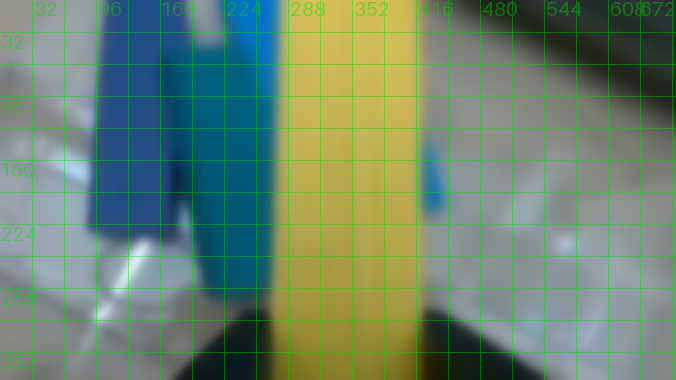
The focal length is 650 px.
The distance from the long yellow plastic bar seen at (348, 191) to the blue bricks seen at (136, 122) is eleven centimetres.
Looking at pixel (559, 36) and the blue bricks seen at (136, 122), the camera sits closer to the blue bricks seen at (136, 122).
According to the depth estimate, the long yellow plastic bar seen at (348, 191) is eleven centimetres from the camera.
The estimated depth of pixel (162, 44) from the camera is twenty centimetres.
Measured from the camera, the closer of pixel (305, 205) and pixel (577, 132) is pixel (305, 205).
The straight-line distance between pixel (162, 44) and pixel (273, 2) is four centimetres.
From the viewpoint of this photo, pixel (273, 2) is twenty centimetres away.
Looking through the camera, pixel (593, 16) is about twenty-two centimetres away.
